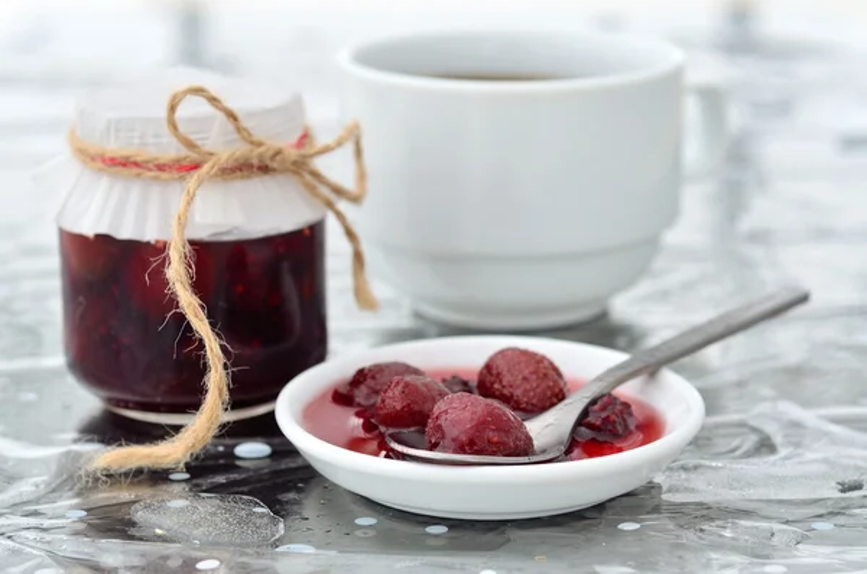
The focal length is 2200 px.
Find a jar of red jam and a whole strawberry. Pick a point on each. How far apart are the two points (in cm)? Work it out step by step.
Jar of red jam: pixel (221, 239), depth ~ 57.0 cm
Whole strawberry: pixel (477, 428), depth ~ 51.4 cm
Difference in the image plane ~ 7.9 cm
Depth difference = 57.0 - 51.4 = 5.6 cm
Total distance = sqrt(difference in the image plane**2 + depth difference**2) = sqrt(7.9**2 + 5.6**2) = 9.7 cm
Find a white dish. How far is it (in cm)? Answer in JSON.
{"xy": [492, 480], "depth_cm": 50.7}
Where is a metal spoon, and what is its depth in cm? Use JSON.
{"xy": [603, 383], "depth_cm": 56.0}
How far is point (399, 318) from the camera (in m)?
0.681
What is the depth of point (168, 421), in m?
0.589
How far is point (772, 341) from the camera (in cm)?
65.7
